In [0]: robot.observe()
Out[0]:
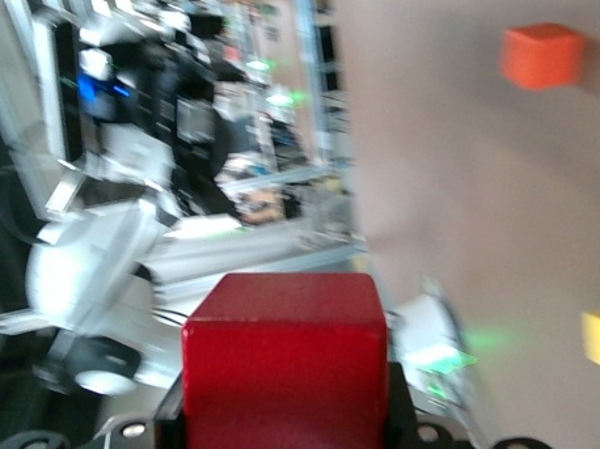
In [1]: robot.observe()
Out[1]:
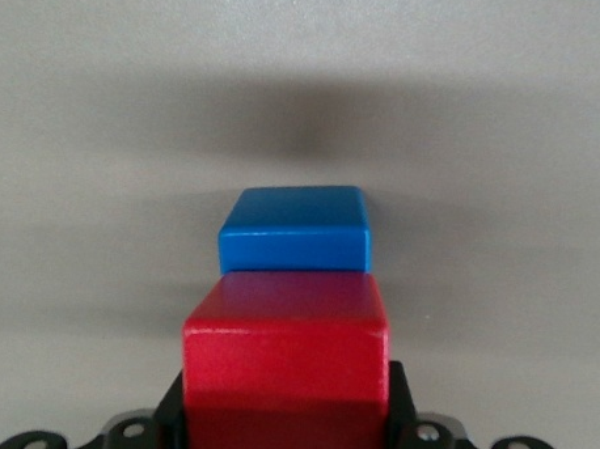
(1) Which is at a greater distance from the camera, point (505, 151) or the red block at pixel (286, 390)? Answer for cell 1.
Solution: point (505, 151)
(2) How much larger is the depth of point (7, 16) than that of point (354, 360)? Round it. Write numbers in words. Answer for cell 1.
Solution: seven centimetres
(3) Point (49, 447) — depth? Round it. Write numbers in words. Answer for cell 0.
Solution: eleven centimetres
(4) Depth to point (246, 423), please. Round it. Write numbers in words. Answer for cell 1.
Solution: thirteen centimetres
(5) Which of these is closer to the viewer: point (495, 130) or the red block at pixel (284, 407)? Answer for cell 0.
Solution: the red block at pixel (284, 407)
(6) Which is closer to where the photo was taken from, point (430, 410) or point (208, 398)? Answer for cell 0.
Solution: point (208, 398)
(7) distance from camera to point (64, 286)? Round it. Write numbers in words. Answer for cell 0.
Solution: fifty-three centimetres
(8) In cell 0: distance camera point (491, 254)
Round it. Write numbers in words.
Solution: seventy-four centimetres
